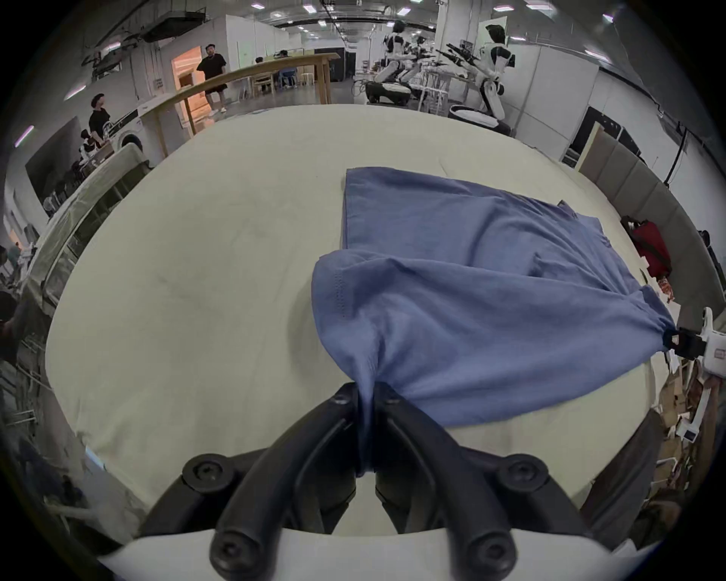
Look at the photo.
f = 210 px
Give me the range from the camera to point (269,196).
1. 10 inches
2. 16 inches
1

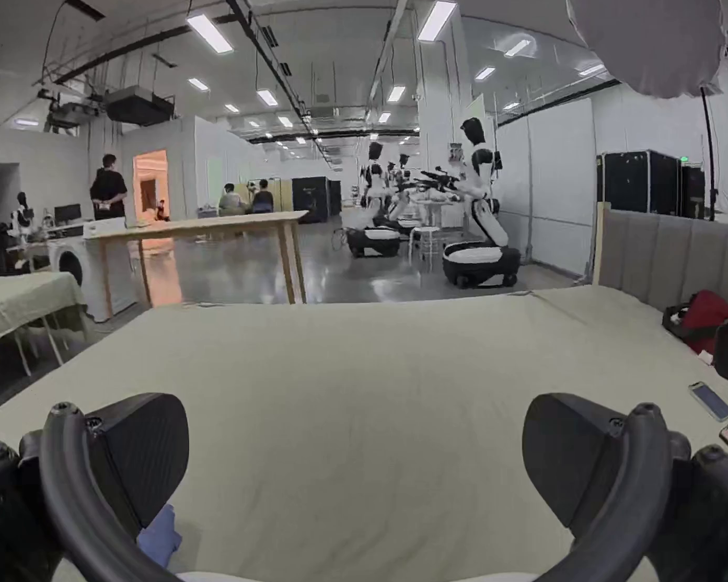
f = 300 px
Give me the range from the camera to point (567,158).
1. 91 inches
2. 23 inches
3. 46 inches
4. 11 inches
1

